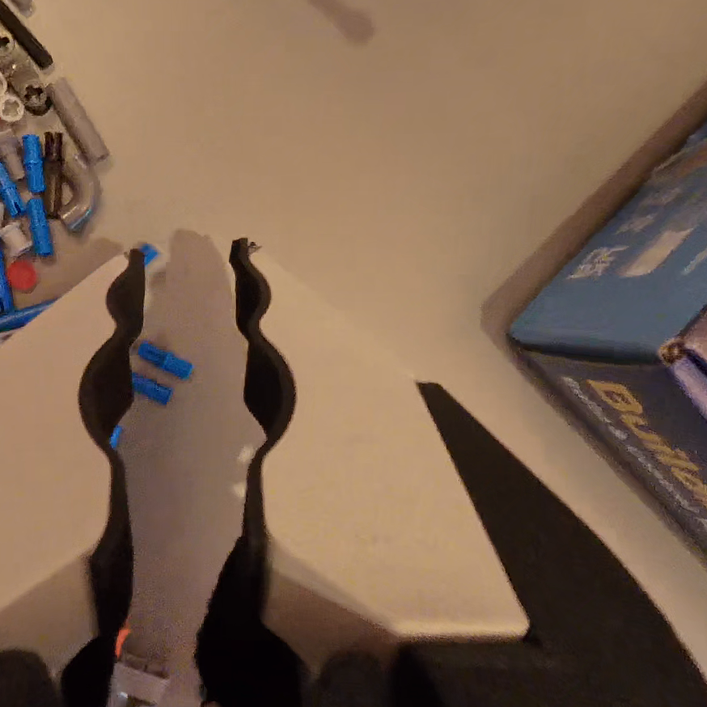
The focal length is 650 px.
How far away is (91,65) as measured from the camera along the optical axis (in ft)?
0.55

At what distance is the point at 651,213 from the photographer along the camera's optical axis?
201mm

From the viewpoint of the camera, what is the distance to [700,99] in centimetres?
22.6

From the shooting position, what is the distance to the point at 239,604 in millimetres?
191

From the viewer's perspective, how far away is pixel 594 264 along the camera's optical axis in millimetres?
201

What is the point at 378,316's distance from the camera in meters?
0.20

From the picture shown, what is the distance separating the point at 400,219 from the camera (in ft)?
0.65

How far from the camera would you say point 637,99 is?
0.719 feet

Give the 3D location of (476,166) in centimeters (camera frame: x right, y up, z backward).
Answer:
(3.3, 5.7, -20.5)

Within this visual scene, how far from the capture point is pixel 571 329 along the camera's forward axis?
18.4 centimetres
